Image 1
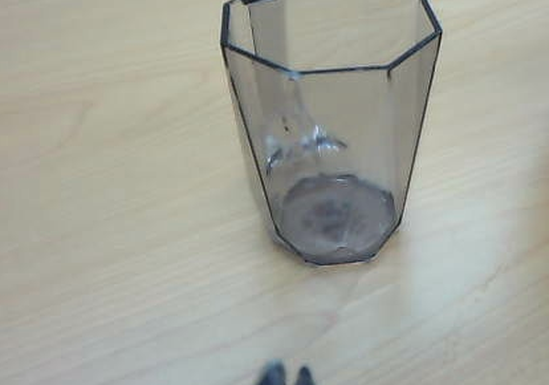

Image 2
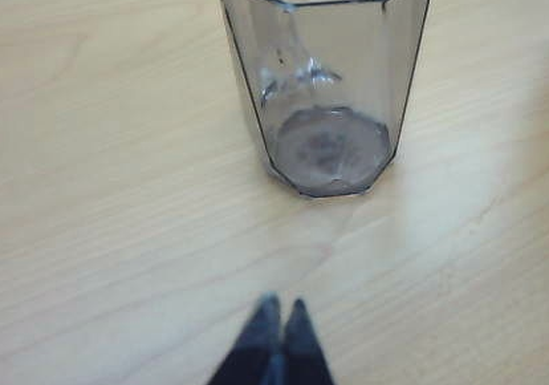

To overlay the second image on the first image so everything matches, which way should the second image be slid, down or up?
down
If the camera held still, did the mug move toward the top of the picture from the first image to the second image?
yes
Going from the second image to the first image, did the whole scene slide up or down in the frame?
down
